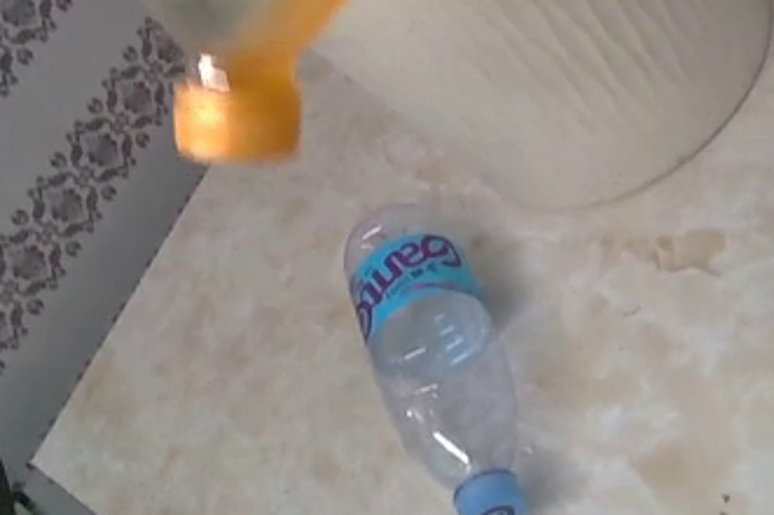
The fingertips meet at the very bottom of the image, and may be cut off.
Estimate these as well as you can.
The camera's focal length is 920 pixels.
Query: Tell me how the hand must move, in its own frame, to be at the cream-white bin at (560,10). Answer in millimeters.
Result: right by 50 mm, down by 55 mm, forward by 341 mm
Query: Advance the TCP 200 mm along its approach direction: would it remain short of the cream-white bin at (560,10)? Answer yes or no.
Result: yes
